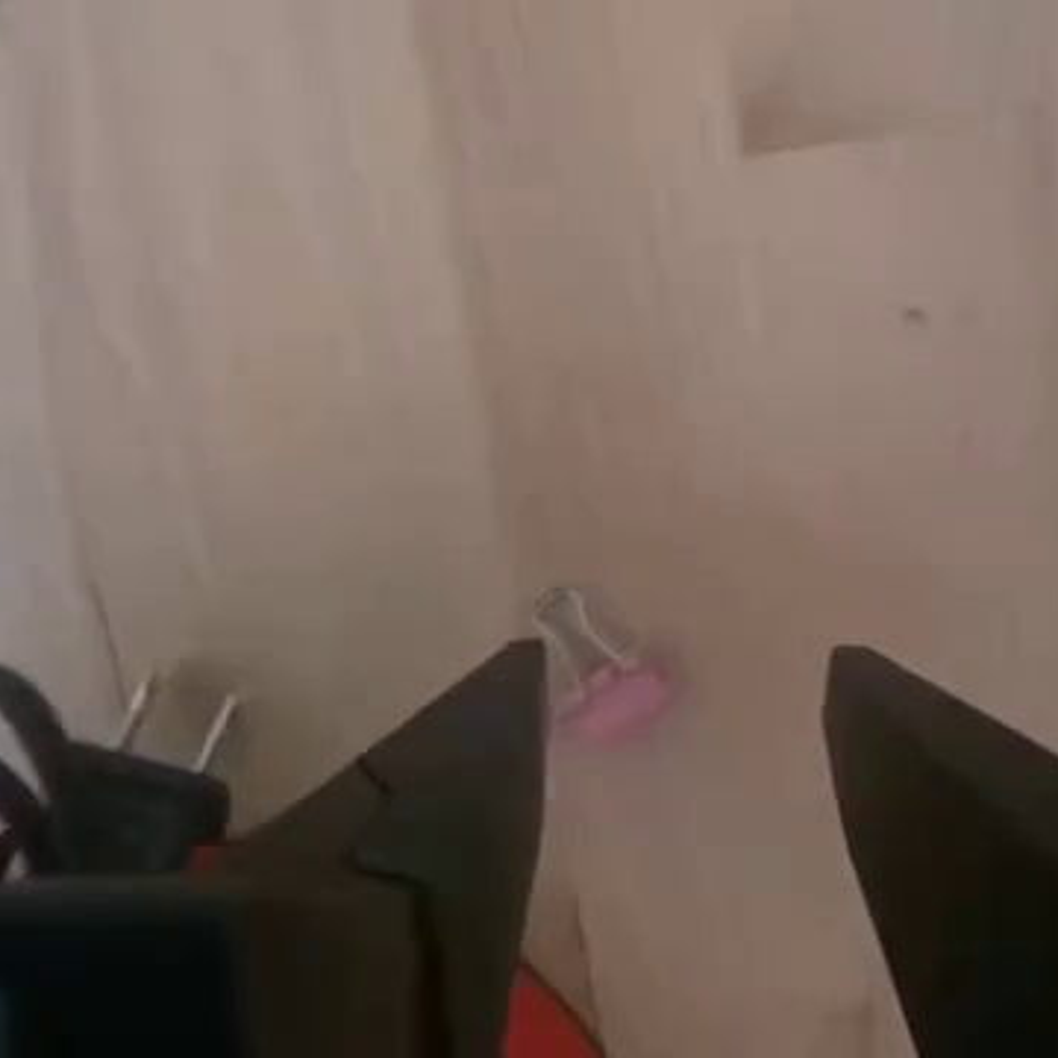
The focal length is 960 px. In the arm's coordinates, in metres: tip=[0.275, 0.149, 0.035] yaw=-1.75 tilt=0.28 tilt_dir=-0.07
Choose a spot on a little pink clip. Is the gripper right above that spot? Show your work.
Little pink clip: at (609, 695)
Where the gripper would land: (675, 619)
Error right in the picture ~ -0.011 m
Error up in the picture ~ -0.012 m
Picture right, in the arm's axes = (cos(yaw), sin(yaw)) = (cos(-1.75), sin(-1.75)) = (-0.178, -0.984)
Picture up, in the arm's axes = (-sin(yaw), cos(yaw)) = (0.984, -0.178)
Move = error right * picture right + error up * picture up = -0.011 * (-0.178, -0.984) + (-0.012) * (0.984, -0.178) = (-0.010, 0.013) m
New position = tip + move = (0.275, 0.149) + (-0.010, 0.013) = (0.265, 0.162) m
Length of the move = sqrt((-0.010)**2 + 0.013**2) = 0.016 m
Lined up (within 0.02 m)? 0.016 < 0.02, so yes
